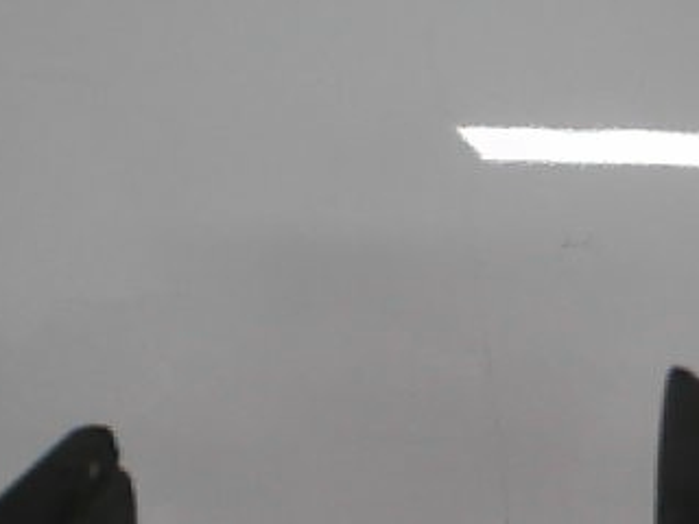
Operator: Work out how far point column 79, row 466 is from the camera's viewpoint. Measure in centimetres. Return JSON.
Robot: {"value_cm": 10.3}
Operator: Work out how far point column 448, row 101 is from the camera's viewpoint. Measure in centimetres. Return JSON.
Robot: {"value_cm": 35.0}
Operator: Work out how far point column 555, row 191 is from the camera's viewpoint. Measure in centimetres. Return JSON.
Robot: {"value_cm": 34.6}
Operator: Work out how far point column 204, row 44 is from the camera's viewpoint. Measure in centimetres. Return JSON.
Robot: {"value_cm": 36.3}
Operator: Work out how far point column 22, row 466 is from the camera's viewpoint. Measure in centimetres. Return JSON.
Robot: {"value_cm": 37.9}
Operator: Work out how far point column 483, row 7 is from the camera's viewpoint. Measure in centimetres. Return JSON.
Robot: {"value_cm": 34.7}
